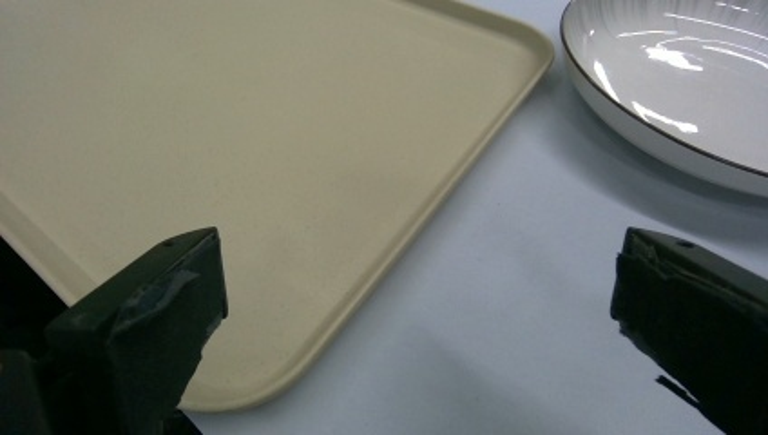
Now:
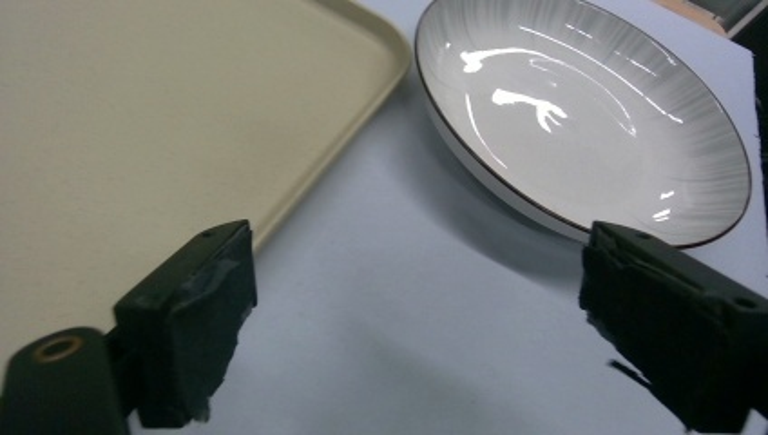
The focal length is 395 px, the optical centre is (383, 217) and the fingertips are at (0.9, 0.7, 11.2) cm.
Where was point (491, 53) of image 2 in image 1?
[632, 42]
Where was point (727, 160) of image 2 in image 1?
out of view
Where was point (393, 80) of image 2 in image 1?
[536, 75]
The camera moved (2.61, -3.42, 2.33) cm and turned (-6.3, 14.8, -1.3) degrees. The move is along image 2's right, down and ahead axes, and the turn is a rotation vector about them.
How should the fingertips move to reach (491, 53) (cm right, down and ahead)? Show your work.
In image 1: (632, 42)
Lens distortion: small
Without the rotation = (632, 42) rotated by (6.3, -14.8, 1.3) degrees = (520, 16)
Shift in y = 16 - 53 = -37 px
Pixels from centre = 16 - 217 = -201 px
Depth = (focal length × move down - pixels from centre × move ahead) / shift = (395 × (-3.42) - (-201) × 2.33) / (-37) = (-1350.9 - (-468.33)) / (-37) = -882.57 / (-37) = 23.9 cm
Right of the camera = (x - centre x) × depth / focal length = (491 - 383) × 23.9 / 395 = 6.5 cm
Down from the camera = (y - centre y) × depth / focal length = (53 - 217) × 23.9 / 395 = -9.9 cm
Offset = (right, down, depth) - fingertips = (6.5, -9.9, 23.9) - (0.9, 0.7, 11.2) = (5.6, -10.6, 12.7) cm
Between the fingers? no
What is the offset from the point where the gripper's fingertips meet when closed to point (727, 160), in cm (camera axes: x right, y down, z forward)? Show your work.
In image 1: out of view, so can't triangulate
Depth by eye ≈ 21.1 cm
Right of the camera ≈ 18.6 cm
Down from the camera ≈ -3.1 cm
Offset = (right, down, depth) - fingertips = (18.6, -3.1, 21.1) - (0.9, 0.7, 11.2) = (17.7, -3.8, 9.9) cm
Between the fingers? no
